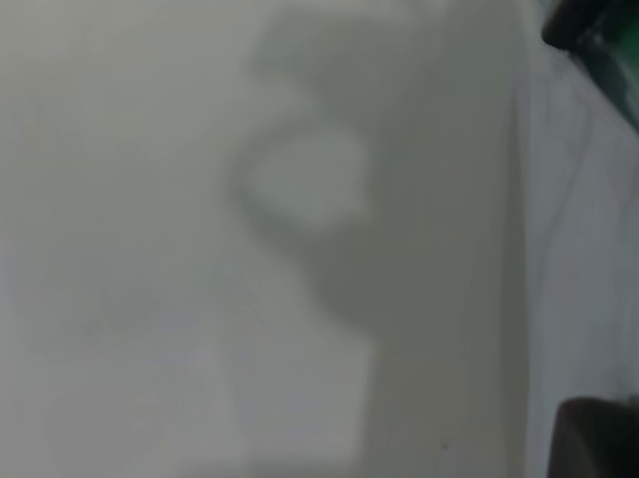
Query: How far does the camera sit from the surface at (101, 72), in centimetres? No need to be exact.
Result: 34 centimetres
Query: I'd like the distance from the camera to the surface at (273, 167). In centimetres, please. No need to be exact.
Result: 33 centimetres
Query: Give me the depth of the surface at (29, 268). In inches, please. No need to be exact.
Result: 13 inches
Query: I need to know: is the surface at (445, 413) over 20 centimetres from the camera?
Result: Yes
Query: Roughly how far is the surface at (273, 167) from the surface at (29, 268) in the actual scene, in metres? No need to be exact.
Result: 0.08 metres
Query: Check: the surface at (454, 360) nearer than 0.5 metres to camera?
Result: Yes
